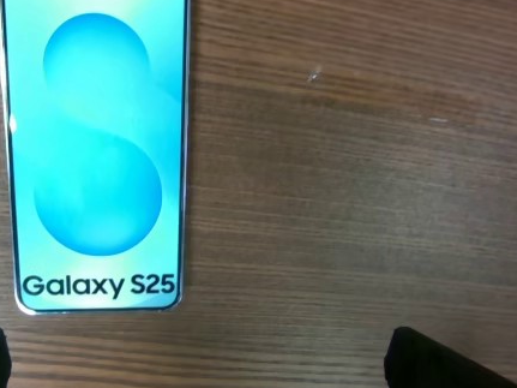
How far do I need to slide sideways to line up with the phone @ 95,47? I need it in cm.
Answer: Approximately 4.1 cm left.
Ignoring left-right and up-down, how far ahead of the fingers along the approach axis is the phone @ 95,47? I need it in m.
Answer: 0.093 m forward.
